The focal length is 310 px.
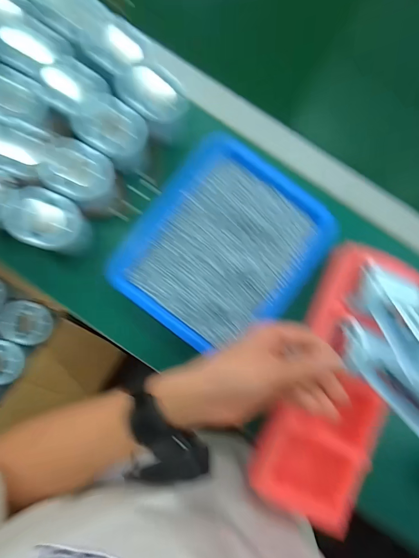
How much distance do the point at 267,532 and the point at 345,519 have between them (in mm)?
77

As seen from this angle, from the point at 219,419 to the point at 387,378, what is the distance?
0.510 ft

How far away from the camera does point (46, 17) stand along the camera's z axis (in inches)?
13.36

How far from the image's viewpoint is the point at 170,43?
660 mm

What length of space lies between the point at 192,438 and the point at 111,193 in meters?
0.261

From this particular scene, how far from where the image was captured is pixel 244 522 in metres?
0.304

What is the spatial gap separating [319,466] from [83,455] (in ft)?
0.783

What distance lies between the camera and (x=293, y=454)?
31.5cm

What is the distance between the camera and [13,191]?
31.9 centimetres

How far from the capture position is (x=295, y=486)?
0.307m

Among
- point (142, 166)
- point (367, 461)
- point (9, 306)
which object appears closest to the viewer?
point (367, 461)

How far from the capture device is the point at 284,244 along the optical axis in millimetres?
363

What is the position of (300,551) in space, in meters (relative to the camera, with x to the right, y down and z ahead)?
(0.088, 0.264, 0.302)

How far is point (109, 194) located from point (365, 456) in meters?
0.378

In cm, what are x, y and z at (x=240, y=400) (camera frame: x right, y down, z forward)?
(2.7, 10.6, 27.2)

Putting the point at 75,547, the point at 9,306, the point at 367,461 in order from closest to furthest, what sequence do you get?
1. the point at 75,547
2. the point at 367,461
3. the point at 9,306

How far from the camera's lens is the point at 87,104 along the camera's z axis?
0.329 metres

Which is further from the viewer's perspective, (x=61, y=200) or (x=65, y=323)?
(x=65, y=323)

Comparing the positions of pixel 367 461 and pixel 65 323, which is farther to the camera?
pixel 65 323

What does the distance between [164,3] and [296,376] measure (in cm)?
73.9

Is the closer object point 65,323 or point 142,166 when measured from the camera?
point 142,166

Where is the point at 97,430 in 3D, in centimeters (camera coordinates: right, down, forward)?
(-12.1, 16.4, 33.7)

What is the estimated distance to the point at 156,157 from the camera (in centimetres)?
38.0
